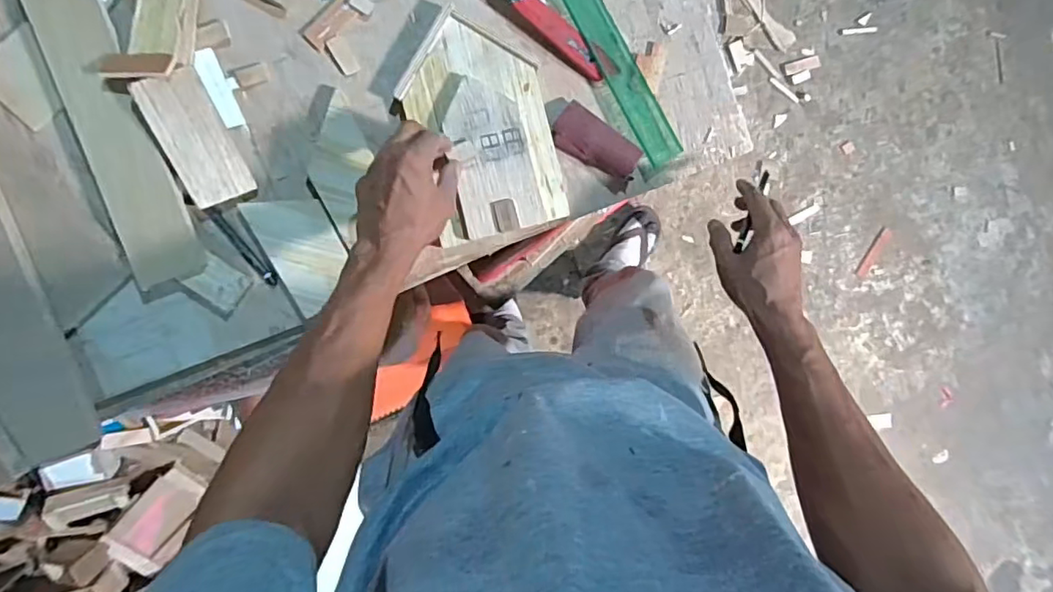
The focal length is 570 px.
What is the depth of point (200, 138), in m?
0.538
